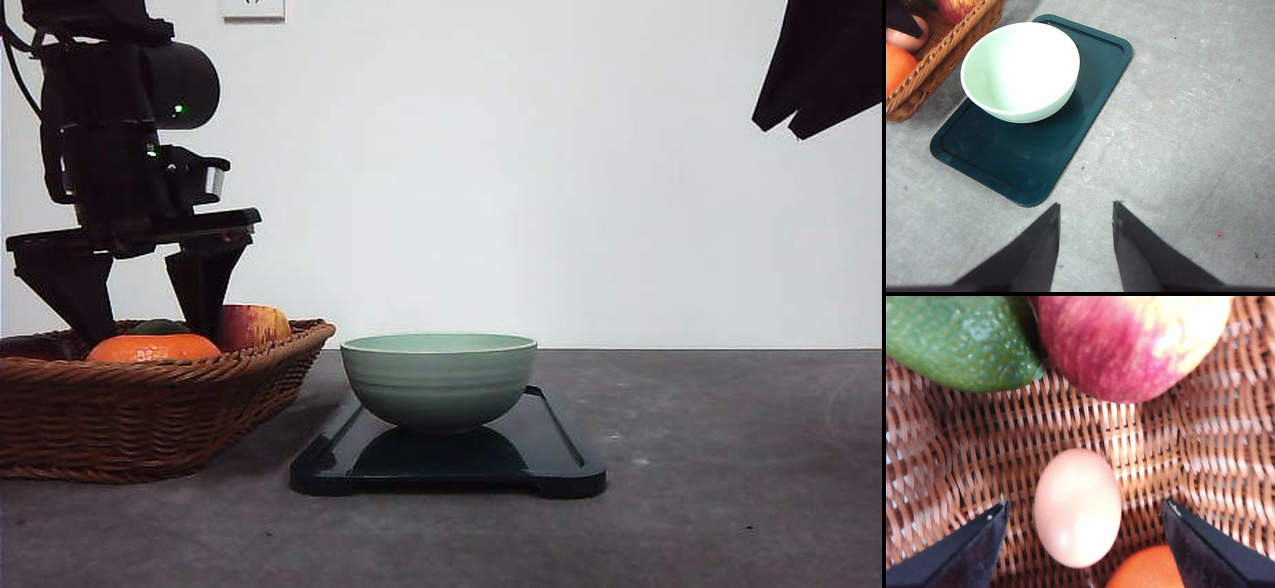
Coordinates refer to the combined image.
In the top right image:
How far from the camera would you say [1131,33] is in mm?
409

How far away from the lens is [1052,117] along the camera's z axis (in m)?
0.35

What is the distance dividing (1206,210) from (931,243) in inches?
11.47

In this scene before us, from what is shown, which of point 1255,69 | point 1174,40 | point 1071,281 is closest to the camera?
point 1071,281

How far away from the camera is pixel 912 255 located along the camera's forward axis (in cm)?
28.5

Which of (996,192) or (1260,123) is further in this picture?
(1260,123)

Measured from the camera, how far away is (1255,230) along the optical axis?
0.28 metres

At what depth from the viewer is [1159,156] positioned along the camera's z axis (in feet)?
1.05

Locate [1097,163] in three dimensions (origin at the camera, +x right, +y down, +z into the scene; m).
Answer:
(0.013, 0.022, 0.320)

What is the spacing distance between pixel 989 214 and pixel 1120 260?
231mm

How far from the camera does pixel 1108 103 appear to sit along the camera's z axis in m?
0.36

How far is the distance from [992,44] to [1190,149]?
0.879 ft

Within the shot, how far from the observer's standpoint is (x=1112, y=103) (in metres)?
0.36

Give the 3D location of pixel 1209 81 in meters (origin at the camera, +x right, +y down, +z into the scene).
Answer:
(0.163, -0.083, 0.364)

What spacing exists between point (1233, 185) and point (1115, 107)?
163mm

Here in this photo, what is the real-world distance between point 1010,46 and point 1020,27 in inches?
1.02

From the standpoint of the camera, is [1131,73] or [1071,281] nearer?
[1071,281]

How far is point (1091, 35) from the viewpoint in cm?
40.3

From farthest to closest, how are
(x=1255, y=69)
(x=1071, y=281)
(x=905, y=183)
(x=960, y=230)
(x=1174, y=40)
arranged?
(x=1174, y=40) → (x=1255, y=69) → (x=905, y=183) → (x=960, y=230) → (x=1071, y=281)

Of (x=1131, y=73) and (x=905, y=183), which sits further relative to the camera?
(x=1131, y=73)

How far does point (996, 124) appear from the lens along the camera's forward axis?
0.35 meters

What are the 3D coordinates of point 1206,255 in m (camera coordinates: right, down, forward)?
(0.119, 0.109, 0.273)

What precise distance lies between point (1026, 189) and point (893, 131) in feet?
0.65
